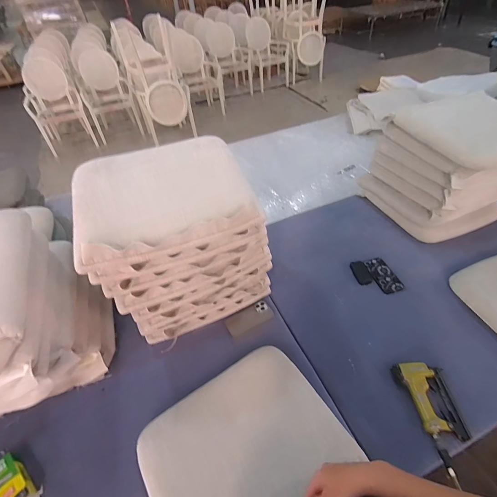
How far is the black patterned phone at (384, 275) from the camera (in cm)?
116.0
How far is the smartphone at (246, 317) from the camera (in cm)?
105.4
